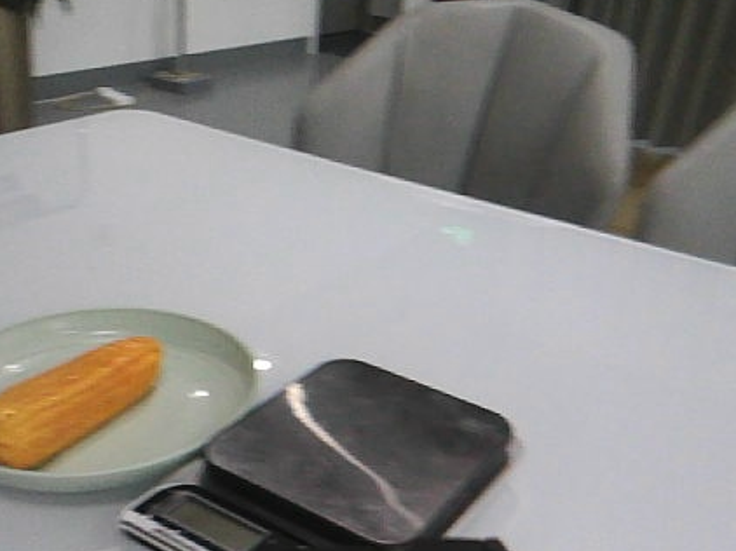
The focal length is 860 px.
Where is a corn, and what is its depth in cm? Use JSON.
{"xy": [49, 410], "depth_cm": 48.3}
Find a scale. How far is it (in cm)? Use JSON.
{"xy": [360, 454], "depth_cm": 46.9}
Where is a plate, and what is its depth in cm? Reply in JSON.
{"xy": [208, 375], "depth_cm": 58.4}
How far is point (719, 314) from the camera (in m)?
0.76
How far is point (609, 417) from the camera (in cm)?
59.7
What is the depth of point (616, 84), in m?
1.12
